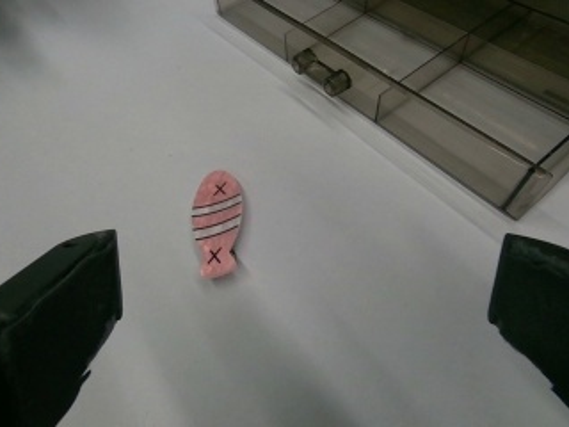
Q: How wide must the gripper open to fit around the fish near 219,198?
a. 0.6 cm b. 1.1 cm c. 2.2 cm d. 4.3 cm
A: c
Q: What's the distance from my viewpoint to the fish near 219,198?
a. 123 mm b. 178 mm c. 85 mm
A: b
